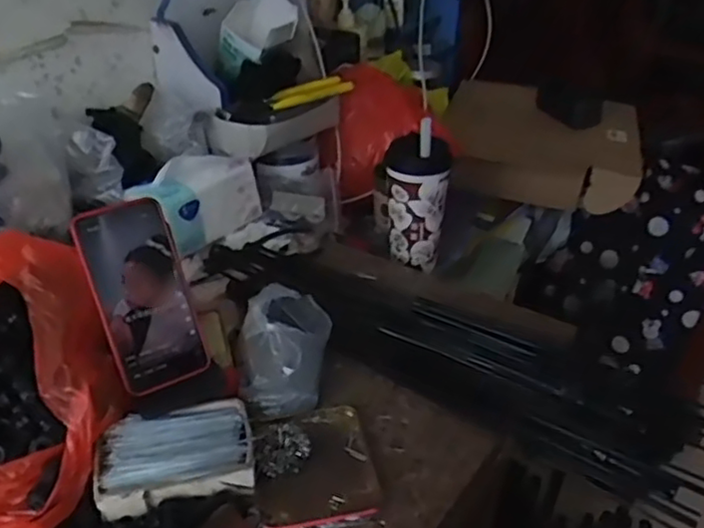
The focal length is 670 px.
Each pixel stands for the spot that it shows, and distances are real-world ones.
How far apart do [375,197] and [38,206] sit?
48.0 centimetres

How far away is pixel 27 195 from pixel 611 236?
3.590 feet

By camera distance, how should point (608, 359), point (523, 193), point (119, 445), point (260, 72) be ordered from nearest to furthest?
point (119, 445) → point (260, 72) → point (523, 193) → point (608, 359)

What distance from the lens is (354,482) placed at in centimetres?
57.6

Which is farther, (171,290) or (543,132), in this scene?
(543,132)

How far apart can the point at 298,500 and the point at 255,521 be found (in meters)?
0.039

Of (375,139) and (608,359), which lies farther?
(608,359)

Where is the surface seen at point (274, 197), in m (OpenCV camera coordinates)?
(-0.103, -0.088, 0.899)

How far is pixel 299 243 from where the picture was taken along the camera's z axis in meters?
0.910

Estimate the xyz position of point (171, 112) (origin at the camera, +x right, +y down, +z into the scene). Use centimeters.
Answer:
(-23.5, -19.7, 87.5)

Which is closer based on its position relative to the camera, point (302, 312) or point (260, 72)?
point (302, 312)

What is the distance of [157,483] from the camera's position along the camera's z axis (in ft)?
1.777

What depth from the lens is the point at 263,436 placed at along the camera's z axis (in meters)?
0.609

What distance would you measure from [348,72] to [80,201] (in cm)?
46.1

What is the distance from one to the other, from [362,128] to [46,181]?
46.8 centimetres

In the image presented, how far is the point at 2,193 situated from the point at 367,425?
1.484ft

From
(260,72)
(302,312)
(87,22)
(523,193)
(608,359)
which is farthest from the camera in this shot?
(608,359)

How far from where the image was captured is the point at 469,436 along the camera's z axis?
61.6cm

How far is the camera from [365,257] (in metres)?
0.876

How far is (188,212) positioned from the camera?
2.645 feet

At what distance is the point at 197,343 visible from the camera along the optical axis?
0.608 metres

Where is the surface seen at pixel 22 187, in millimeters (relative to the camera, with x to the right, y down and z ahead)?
(-357, -83, 730)

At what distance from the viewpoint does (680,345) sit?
1386 millimetres
